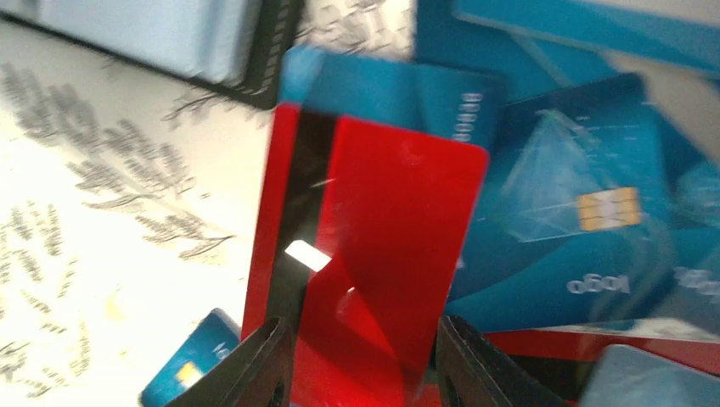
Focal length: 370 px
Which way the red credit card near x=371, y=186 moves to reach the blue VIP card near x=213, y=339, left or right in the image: left.
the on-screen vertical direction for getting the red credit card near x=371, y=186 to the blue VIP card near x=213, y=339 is down
